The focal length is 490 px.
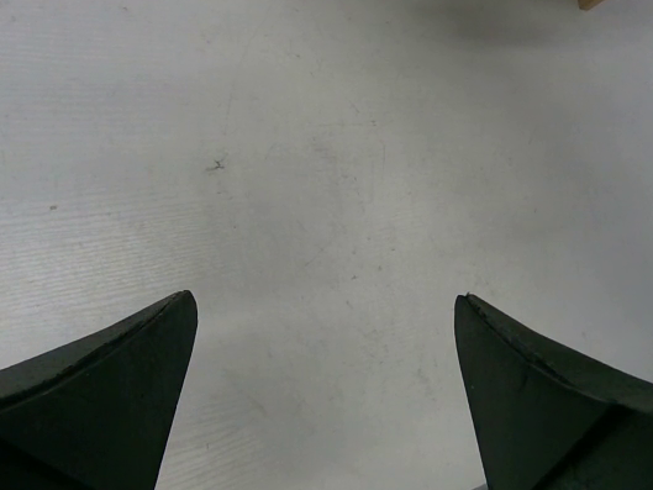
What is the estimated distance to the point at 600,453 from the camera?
0.217 ft

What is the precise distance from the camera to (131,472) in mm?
105

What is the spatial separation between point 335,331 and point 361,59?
227 millimetres

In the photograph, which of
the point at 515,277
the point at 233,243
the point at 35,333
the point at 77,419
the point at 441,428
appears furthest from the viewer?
the point at 515,277

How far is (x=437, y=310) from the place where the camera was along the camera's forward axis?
403mm

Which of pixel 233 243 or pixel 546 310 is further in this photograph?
pixel 546 310

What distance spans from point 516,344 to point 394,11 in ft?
1.32

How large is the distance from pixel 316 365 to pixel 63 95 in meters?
0.25

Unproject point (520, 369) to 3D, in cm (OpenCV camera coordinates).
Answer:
(3.9, 2.5, 9.6)

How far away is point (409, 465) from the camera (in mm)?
374

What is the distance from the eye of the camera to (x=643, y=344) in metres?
0.50

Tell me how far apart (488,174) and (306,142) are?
0.588ft

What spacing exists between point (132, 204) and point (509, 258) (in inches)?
12.64

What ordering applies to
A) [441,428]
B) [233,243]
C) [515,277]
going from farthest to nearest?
[515,277], [441,428], [233,243]

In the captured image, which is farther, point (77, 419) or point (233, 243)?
point (233, 243)

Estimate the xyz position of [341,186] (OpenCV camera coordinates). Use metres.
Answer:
(0.012, -0.046, 0.385)

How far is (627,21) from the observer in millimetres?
565

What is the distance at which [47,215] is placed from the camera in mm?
303

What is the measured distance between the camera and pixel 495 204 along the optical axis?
444mm

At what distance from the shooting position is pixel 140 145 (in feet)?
1.08

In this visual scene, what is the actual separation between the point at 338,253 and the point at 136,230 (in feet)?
0.48

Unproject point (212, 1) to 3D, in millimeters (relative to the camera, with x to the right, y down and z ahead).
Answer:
(-85, -182, 365)

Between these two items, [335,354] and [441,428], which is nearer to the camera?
[335,354]
